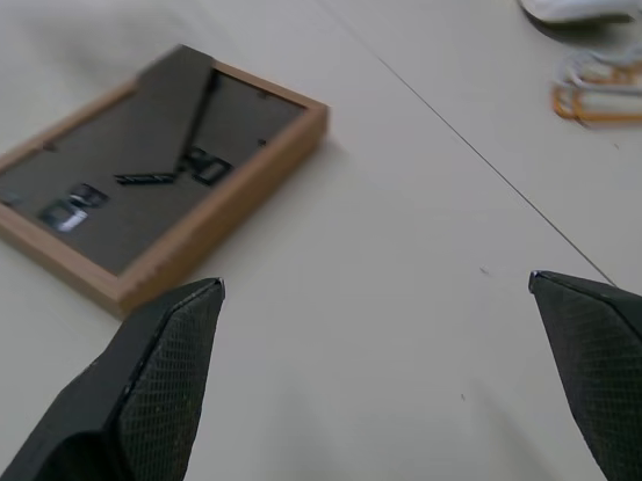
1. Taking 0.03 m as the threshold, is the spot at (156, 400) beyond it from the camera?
yes
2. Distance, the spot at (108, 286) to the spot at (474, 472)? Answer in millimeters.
~155 mm
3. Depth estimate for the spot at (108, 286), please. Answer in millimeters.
~184 mm
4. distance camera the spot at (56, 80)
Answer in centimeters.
~31.1 cm
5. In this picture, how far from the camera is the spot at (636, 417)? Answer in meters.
~0.066 m
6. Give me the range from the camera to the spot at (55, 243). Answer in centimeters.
~19.9 cm
